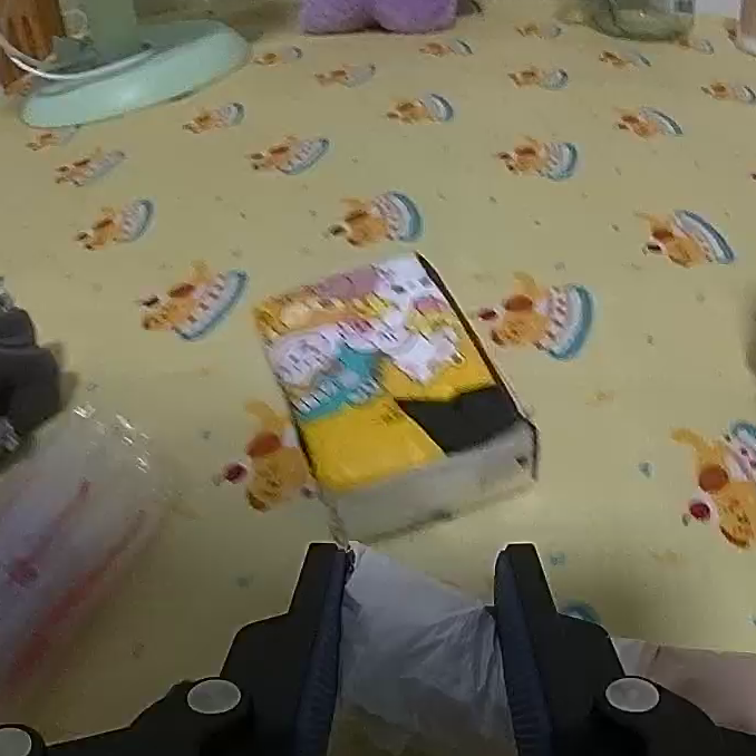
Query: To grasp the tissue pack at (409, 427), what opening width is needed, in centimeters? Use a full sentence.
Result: Width-wise, the tissue pack at (409, 427) comes in at 4.9 centimeters.
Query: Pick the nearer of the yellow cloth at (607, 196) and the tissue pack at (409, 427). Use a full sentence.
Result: Between the yellow cloth at (607, 196) and the tissue pack at (409, 427), the one that comes first in depth is the tissue pack.
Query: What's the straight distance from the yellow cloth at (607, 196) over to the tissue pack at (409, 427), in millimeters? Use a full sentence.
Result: Measured point to point, the yellow cloth at (607, 196) and the tissue pack at (409, 427) are 167 millimeters apart.
